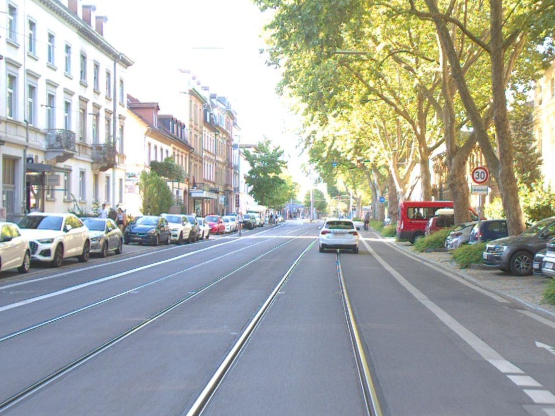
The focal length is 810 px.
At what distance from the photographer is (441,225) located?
1656 inches

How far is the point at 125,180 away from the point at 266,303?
156 feet

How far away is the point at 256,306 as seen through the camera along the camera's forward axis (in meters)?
13.9

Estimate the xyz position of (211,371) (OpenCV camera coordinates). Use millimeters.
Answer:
(-651, 1553, 8106)

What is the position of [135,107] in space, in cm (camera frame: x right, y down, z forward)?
(-1251, -851, 7278)

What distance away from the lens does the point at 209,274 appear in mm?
21541

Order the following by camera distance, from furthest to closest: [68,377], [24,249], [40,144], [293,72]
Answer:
[293,72], [40,144], [24,249], [68,377]

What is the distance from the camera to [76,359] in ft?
29.7

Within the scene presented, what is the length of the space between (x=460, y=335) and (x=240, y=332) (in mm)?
3005

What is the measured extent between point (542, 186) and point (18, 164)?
31771mm

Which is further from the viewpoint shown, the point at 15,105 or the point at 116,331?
the point at 15,105

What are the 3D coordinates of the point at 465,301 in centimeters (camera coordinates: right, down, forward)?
(377, 179, 1605)

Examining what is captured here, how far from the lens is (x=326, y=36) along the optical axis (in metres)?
22.9

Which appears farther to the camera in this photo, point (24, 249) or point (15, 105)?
point (15, 105)

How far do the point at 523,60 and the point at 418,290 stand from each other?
105 ft

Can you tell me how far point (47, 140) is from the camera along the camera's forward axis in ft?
146

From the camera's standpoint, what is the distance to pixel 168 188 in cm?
6745

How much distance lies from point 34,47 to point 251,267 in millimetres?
23628

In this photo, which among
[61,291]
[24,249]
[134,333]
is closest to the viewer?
[134,333]

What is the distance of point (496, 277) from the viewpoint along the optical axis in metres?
22.2

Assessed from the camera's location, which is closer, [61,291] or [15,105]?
[61,291]

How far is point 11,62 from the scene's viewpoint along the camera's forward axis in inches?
1525

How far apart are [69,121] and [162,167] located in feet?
71.9
